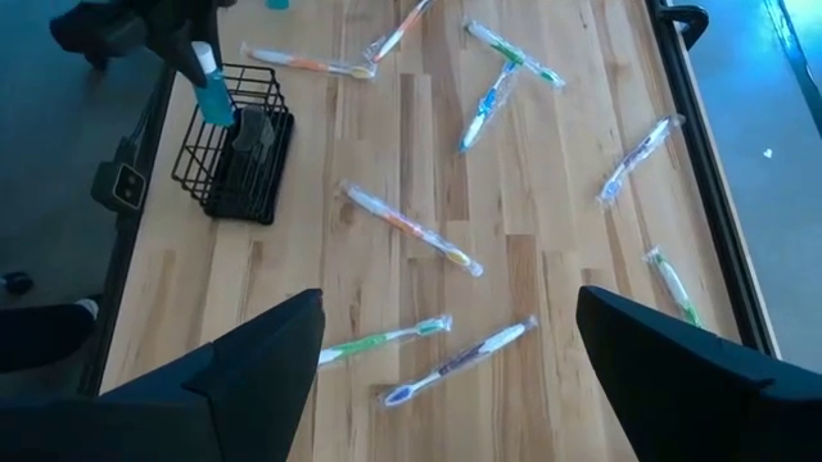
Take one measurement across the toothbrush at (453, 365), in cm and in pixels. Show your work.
Actual size ≈ 19.7 cm
Opposite edges: (383, 404), (536, 321)
Apparent size = √((536 - 383)² + (404 - 321)²) = 174 px
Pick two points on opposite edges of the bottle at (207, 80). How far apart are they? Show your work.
Actual size ≈ 8.7 cm
Opposite edges: (194, 41), (222, 124)
Apparent size = √((222 - 194)² + (124 - 41)²) = 88 px
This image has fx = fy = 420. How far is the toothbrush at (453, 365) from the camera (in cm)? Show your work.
Depth = focal length · actual size / apparent size = 420 · 19.7 / 174 = 47.6 cm
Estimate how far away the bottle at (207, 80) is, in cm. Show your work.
Depth = focal length · actual size / apparent size = 420 · 8.7 / 88 = 41.5 cm
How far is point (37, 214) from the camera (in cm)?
136.8
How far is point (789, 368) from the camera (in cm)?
6.4
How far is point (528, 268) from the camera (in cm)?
50.9
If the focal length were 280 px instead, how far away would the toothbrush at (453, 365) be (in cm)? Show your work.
Depth = focal length · actual size / apparent size = 280 · 19.7 / 174 = 31.7 cm
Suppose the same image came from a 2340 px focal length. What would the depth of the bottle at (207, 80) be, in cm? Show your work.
Depth = focal length · actual size / apparent size = 2340 · 8.7 / 88 = 231.3 cm
